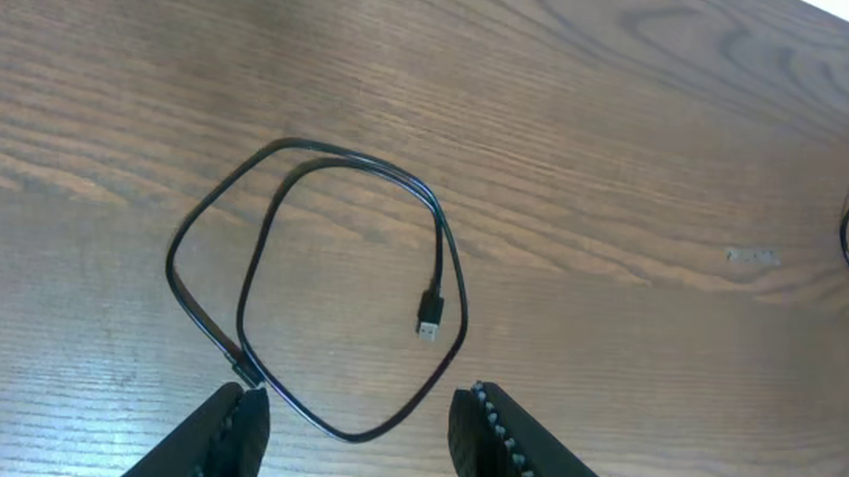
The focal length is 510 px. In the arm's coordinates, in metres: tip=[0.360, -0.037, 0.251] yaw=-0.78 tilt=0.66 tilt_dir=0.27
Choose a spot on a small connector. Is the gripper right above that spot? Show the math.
Small connector: pixel (432, 303)
Spot straight below the gripper: (219, 319)
Offset right in the picture ≈ 0.155 m
Offset up in the picture ≈ 0.011 m
Picture right, in the arm's axes = (cos(yaw), sin(yaw)) = (cos(-0.78), sin(-0.78)) = (0.711, -0.703)
Picture up, in the arm's axes = (-sin(yaw), cos(yaw)) = (0.703, 0.711)
Move = offset right * picture right + offset up * picture up = 0.155 * (0.711, -0.703) + 0.011 * (0.703, 0.711) = (0.118, -0.101) m
Target = tip + move = (0.360, -0.037) + (0.118, -0.101) = (0.478, -0.138) m
Length of the move = sqrt(0.118^2 + (-0.101)^2) = 0.155 m
Lined up (within 0.02 m)? 0.155 >= 0.02, so no
